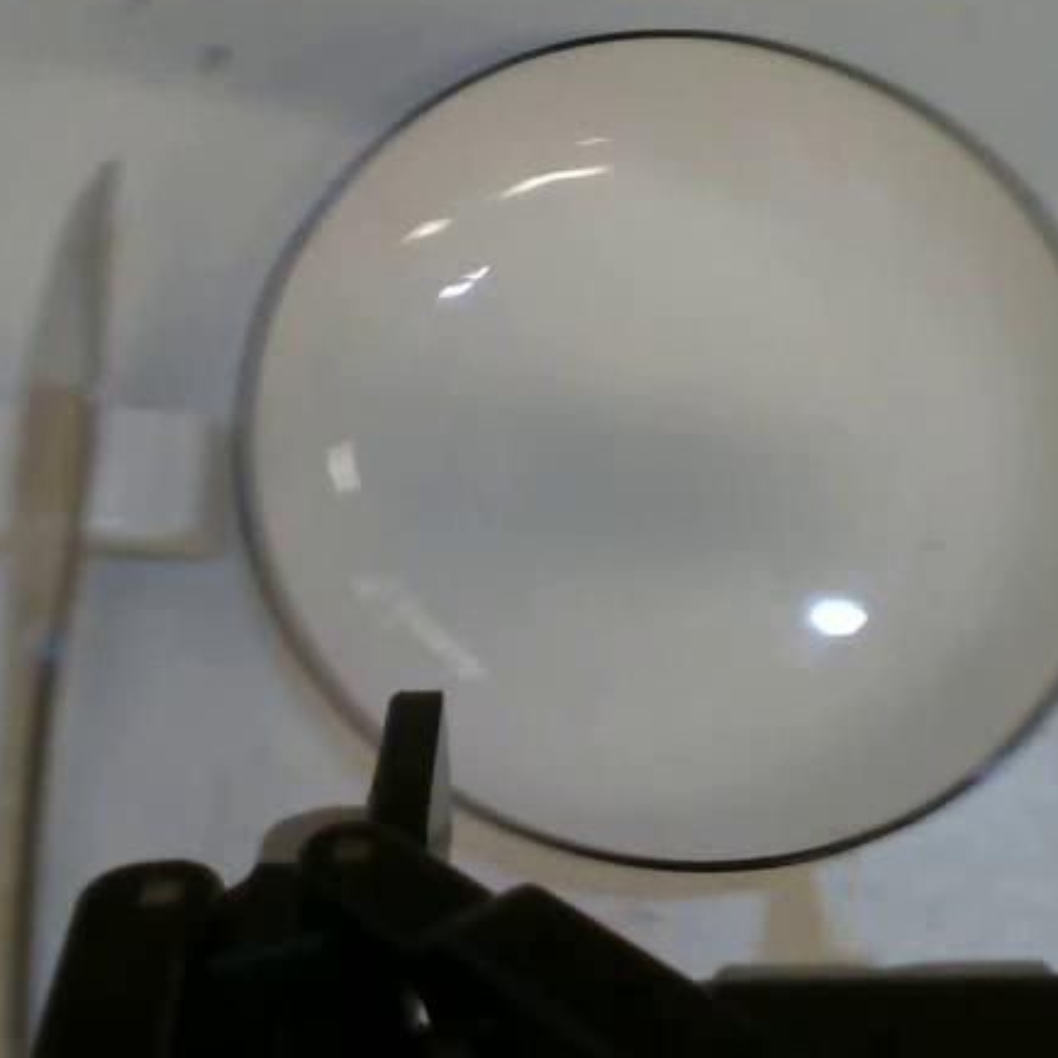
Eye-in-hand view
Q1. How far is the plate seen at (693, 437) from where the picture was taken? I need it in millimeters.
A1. 338 millimeters

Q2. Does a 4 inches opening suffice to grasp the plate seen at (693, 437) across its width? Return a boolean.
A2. False

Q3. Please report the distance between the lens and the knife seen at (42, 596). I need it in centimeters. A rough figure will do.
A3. 34 centimeters

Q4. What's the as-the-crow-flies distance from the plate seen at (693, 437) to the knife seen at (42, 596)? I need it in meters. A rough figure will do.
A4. 0.15 meters

